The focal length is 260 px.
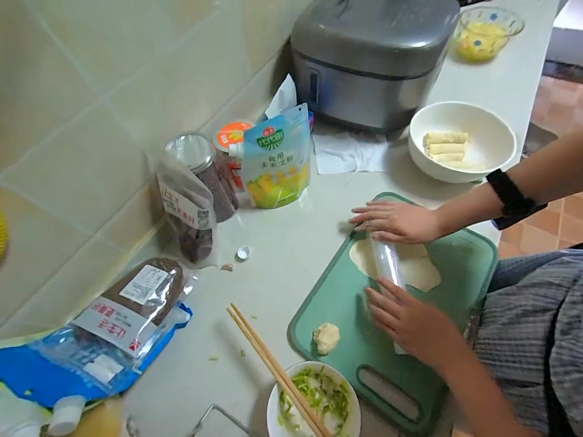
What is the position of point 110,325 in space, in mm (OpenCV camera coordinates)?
(-274, 162, 389)

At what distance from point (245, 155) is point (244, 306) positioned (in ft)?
0.90

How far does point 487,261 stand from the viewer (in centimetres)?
47.5

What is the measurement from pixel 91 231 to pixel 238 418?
374 millimetres

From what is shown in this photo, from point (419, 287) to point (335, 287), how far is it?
5.91 inches

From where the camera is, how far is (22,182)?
0.33 metres

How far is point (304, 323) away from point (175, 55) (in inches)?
19.68

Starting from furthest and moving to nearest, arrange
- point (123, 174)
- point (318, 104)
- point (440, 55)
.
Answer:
1. point (318, 104)
2. point (440, 55)
3. point (123, 174)

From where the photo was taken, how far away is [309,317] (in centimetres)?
45.7

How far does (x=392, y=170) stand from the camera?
1.979 feet

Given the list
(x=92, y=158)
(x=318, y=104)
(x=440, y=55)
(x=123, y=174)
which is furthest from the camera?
(x=318, y=104)

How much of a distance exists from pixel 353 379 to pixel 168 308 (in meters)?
0.32

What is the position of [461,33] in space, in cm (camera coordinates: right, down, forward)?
(49.8, -54.1, 75.3)

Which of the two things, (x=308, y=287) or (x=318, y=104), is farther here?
(x=318, y=104)

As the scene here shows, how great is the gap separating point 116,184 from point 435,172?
1.947 ft

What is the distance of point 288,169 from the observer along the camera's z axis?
499 mm

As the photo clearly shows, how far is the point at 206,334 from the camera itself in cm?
45.8

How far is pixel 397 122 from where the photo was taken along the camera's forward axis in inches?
23.56

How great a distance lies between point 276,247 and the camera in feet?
1.75

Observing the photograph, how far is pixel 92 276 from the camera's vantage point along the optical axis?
17.71 inches

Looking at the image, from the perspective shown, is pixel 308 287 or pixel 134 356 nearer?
pixel 134 356

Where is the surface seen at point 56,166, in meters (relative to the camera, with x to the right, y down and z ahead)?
(-0.322, -0.072, 0.354)
